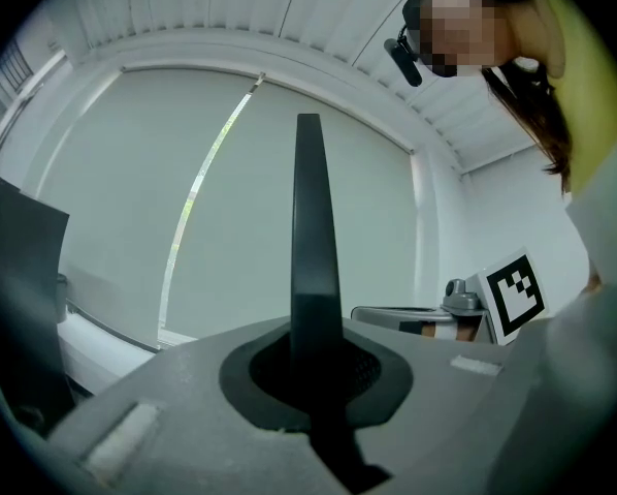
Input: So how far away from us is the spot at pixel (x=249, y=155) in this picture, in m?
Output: 0.829 meters
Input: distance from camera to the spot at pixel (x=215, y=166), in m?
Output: 0.754 meters
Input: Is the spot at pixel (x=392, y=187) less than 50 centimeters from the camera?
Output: no
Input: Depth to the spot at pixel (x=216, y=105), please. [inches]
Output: 30.2 inches
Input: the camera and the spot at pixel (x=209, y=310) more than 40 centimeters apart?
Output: yes
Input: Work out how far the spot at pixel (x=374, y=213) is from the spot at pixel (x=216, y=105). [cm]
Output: 143.0 centimeters
